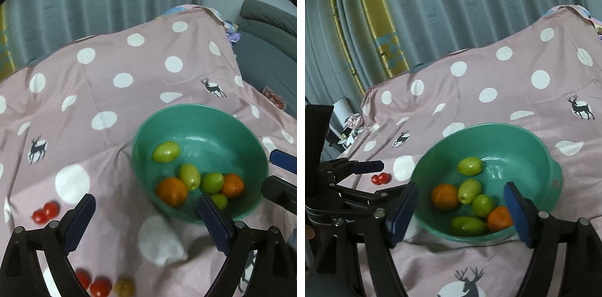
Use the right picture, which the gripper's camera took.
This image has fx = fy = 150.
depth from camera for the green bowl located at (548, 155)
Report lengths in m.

The depth is 0.162 meters.

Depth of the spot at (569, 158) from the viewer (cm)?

The camera is 22.3 centimeters from the spot at (569, 158).

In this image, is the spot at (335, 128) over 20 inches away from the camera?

Yes

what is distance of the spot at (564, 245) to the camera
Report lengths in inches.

About 4.9 inches.

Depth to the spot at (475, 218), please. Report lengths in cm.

It's 18.8 centimeters away.

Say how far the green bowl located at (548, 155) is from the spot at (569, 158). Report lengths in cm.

Estimated: 11.7 centimeters.

